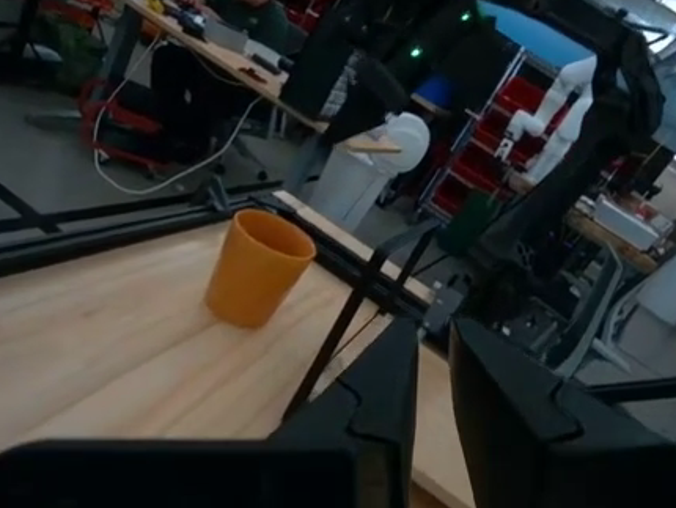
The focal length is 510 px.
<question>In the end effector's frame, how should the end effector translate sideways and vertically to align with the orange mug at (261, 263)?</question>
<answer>left by 5.2 in, down by 4.6 in</answer>
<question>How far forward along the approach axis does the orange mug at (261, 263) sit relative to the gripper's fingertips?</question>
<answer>14.0 in</answer>
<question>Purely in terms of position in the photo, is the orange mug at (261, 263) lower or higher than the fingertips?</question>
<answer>higher</answer>
